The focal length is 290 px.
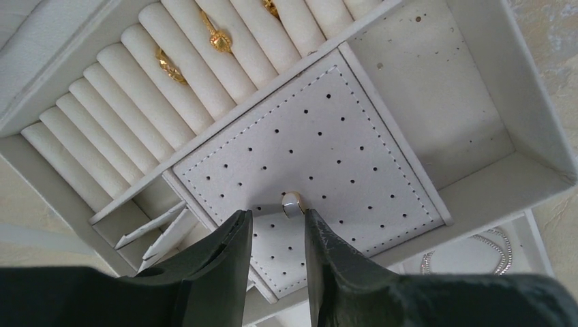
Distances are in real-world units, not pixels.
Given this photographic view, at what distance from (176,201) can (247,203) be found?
7.1cm

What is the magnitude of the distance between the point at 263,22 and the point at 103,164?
0.386ft

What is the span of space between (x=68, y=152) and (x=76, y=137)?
1.0 centimetres

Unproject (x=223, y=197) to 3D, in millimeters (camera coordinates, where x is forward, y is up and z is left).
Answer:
(153, -17, 37)

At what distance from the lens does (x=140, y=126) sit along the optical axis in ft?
0.499

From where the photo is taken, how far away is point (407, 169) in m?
0.134

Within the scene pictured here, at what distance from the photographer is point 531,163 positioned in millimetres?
139

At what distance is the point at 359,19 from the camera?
11.4 centimetres

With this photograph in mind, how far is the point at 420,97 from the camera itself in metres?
0.152

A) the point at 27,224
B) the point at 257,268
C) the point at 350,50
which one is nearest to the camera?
the point at 350,50

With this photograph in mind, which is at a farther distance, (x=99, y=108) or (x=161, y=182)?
(x=161, y=182)

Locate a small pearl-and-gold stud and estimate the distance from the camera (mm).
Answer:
(293, 202), 148 mm

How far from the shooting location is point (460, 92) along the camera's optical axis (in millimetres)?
148

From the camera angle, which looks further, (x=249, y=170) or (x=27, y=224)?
(x=27, y=224)

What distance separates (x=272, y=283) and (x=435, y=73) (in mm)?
142

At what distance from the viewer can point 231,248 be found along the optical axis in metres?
0.097

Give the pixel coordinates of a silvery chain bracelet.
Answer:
(508, 257)

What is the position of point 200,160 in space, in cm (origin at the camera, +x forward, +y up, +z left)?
(14.7, 0.3, 4.7)

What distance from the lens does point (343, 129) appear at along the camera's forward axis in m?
0.132
